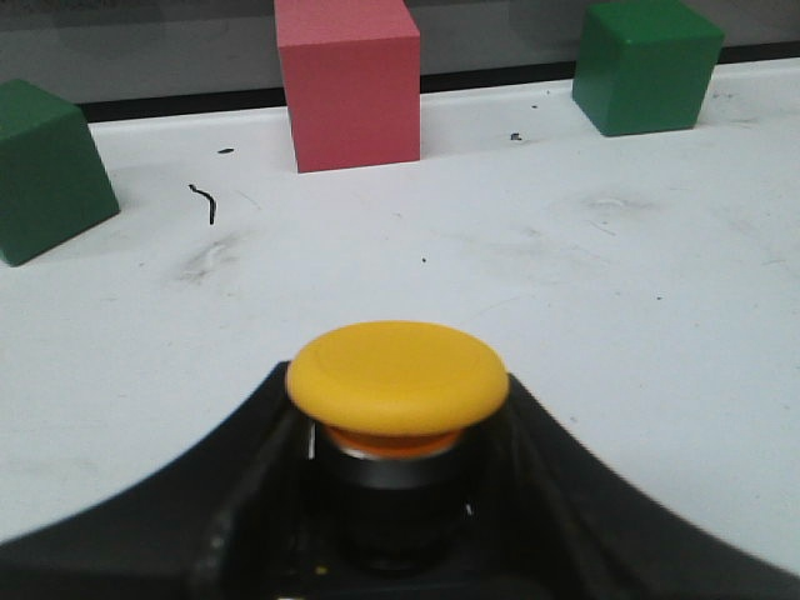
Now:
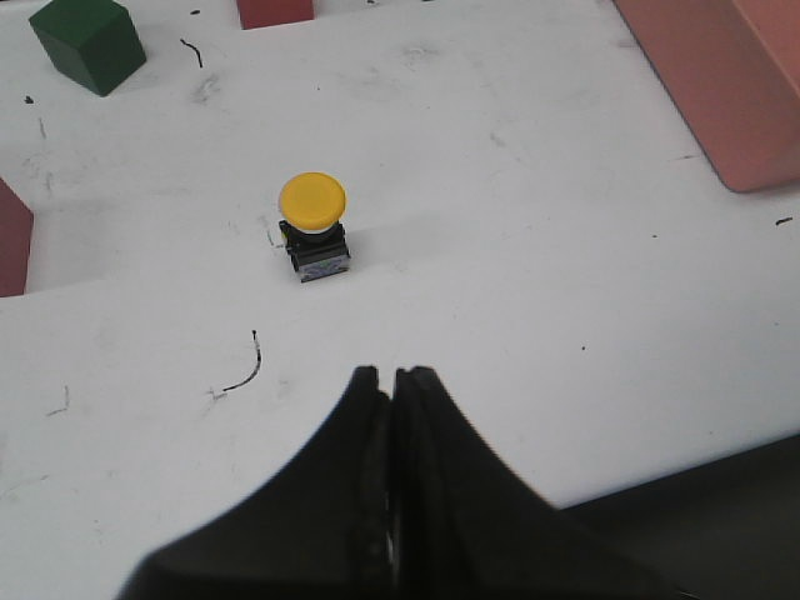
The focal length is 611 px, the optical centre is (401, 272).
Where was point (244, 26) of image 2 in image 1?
[301, 169]
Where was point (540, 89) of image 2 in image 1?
out of view
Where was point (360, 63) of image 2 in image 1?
[504, 220]
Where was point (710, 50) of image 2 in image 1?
out of view
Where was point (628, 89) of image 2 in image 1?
out of view
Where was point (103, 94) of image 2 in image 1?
[16, 261]
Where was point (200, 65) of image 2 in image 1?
[211, 221]
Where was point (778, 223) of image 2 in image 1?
out of view
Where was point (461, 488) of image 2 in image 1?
on the gripper
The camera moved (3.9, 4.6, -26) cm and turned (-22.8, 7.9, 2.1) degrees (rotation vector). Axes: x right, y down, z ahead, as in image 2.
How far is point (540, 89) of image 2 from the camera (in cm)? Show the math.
In image 1: out of view, so can't triangulate
Estimated depth ≈ 49.2 cm
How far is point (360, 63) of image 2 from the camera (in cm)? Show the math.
In image 1: (504, 220)
Lens distortion: small
Without the rotation = (504, 220) rotated by (22.8, -7.9, -2.1) degrees = (418, -49)
Shift in y = -49 − 63 = -112 px
Pixels from centre = -49 − 272 = -321 px
Depth = (focal length × move down − pixels from centre × move ahead) ÷ shift = (611 × 4.6 − (-321) × (-26)) ÷ (-112) = (2810.6 − 8346) ÷ (-112) = -5535.4 ÷ (-112) = 49.4 cm
